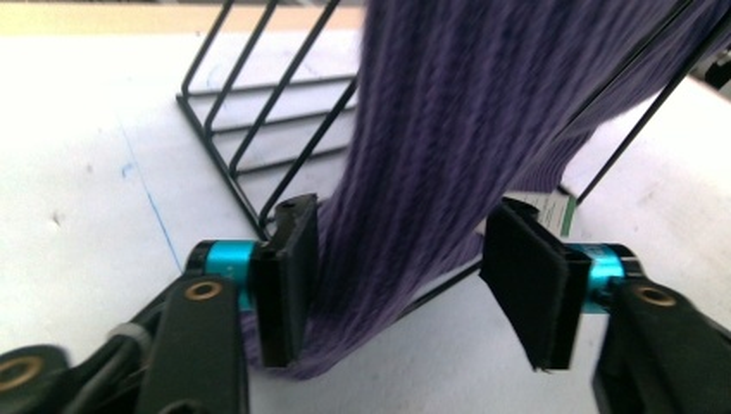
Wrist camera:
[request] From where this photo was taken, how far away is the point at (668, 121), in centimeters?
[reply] 38.0
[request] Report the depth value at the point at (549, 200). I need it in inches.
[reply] 6.9
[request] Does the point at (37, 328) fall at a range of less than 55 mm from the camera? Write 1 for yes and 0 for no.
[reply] 0
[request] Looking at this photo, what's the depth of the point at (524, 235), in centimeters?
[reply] 8.1
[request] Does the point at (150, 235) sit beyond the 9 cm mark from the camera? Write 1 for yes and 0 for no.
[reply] 1
